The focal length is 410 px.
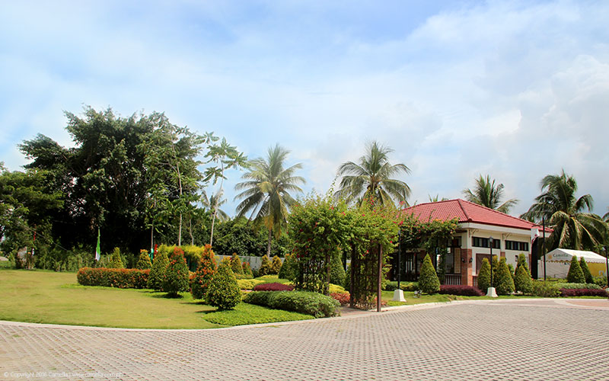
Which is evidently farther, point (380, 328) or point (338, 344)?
point (380, 328)

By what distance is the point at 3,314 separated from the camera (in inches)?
395

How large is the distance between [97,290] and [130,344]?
10.7m

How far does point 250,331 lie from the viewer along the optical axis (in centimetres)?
947

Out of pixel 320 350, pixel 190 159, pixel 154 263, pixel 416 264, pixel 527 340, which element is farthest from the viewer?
pixel 190 159

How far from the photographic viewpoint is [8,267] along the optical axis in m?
28.2

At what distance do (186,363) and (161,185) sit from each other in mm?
24847

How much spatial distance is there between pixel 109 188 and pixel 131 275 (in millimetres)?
16284

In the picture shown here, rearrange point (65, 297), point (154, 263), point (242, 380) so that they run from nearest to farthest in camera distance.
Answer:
point (242, 380) < point (65, 297) < point (154, 263)

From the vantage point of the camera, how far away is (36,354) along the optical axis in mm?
6727

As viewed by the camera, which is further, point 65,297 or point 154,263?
point 154,263

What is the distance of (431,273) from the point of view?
22188 mm

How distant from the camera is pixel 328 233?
13500mm

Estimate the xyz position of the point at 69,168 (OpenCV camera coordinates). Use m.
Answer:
(-18.57, -1.72, 32.66)

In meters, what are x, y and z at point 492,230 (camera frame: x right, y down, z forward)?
(12.34, 2.63, 27.16)

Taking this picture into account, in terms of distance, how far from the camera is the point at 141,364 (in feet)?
21.0

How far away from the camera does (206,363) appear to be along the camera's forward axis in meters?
6.57

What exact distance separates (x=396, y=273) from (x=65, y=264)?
912 inches

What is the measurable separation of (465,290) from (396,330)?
1332cm

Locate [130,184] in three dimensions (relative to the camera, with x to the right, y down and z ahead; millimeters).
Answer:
(-14307, -532, 33969)

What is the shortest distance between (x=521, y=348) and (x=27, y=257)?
100ft

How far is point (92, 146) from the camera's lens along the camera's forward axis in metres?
32.3

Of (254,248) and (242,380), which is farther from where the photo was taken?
(254,248)
